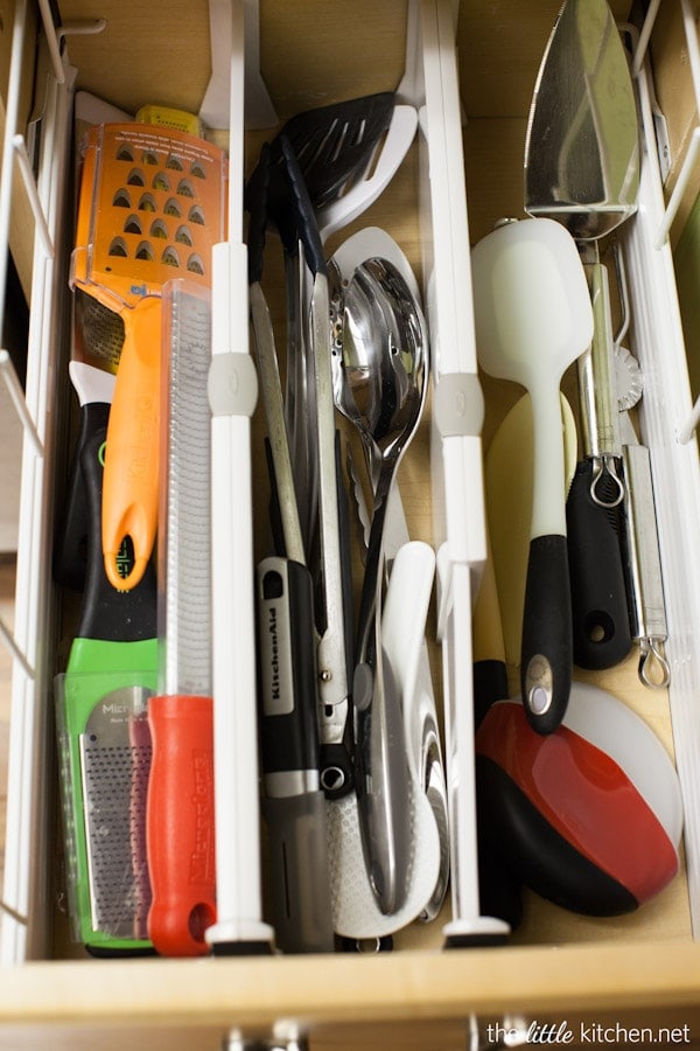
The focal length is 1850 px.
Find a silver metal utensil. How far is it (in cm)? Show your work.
Location: (386, 431)
Edges: (377, 258), (382, 907)
Span in pixels = √((382 - 377)² + (907 - 258)²) = 649 px
Real span ≈ 32.0 cm
Depth = focal length × real span / span in pixels = 1850 × 32.0 / 649 = 91.2 cm
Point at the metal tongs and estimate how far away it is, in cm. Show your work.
Location: (321, 425)
Edges: (284, 140), (340, 794)
Span in pixels = √((340 - 284)² + (794 - 140)²) = 656 px
Real span ≈ 31.1 cm
Depth = focal length × real span / span in pixels = 1850 × 31.1 / 656 = 87.7 cm
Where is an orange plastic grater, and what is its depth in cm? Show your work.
Location: (127, 278)
Edges: (124, 590), (152, 127)
Span in pixels = √((152 - 124)² + (590 - 127)²) = 464 px
Real span ≈ 22.8 cm
Depth = focal length × real span / span in pixels = 1850 × 22.8 / 464 = 90.9 cm
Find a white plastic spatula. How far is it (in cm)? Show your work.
Location: (538, 359)
Edges: (527, 222), (552, 726)
Span in pixels = √((552 - 527)² + (726 - 222)²) = 505 px
Real span ≈ 25.2 cm
Depth = focal length × real span / span in pixels = 1850 × 25.2 / 505 = 92.3 cm
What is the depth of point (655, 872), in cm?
85.3
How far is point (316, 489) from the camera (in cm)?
89.3
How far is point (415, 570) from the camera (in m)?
0.881
